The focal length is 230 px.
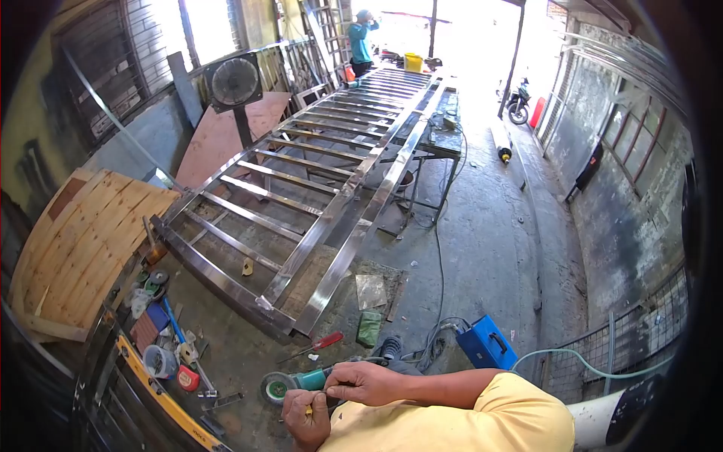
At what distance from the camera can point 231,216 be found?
0.903 metres

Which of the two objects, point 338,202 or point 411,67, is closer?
point 338,202

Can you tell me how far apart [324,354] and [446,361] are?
954mm

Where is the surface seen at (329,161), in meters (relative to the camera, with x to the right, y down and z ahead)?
(-0.158, -0.476, 1.954)

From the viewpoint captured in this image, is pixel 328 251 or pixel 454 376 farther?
pixel 328 251

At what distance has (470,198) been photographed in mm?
1928

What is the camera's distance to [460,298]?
1366 millimetres

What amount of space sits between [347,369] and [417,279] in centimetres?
126.9

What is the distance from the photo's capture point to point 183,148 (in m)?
1.515

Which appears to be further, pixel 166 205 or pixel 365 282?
pixel 166 205

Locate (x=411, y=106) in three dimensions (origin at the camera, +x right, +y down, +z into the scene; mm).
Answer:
(432, -755, 1424)

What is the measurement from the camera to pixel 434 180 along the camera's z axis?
2.061 m

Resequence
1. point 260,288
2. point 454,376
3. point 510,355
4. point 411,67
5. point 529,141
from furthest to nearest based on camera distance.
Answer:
1. point 529,141
2. point 411,67
3. point 510,355
4. point 260,288
5. point 454,376

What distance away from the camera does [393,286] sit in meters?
0.720

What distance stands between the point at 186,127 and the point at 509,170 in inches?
135.35

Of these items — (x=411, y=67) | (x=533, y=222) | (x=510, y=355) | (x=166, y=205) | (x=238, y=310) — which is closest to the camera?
(x=238, y=310)

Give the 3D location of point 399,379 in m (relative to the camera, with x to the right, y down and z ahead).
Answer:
(0.077, 0.244, 0.281)

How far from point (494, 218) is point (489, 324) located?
3.595ft

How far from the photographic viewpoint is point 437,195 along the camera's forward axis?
6.448 feet

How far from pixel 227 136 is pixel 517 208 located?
2.869 m

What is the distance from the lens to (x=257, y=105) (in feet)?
6.606

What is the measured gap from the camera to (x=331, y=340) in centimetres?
59.7

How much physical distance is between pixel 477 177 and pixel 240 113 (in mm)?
2292
